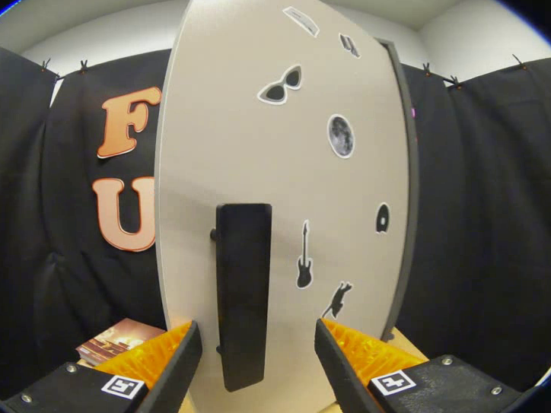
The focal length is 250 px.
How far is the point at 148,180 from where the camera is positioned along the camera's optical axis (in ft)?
2.610

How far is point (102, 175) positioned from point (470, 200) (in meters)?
1.609

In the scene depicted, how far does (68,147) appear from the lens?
76.0cm

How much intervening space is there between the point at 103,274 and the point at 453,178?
1596mm

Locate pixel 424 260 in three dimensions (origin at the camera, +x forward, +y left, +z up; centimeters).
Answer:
(94.6, -66.7, -26.1)

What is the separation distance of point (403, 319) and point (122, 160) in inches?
55.71

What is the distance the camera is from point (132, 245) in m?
0.786

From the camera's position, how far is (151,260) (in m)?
0.791

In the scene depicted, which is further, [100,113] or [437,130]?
[437,130]

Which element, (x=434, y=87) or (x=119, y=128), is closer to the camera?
(x=119, y=128)

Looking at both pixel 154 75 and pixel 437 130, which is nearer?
pixel 154 75

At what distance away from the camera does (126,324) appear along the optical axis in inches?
22.69

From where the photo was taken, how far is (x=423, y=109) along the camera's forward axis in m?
0.961

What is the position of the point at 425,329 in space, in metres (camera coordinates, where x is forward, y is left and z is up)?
(0.928, -0.766, -0.679)

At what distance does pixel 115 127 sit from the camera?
79.2 centimetres

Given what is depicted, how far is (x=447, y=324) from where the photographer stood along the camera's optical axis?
0.905m

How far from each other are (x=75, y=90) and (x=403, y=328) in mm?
2031
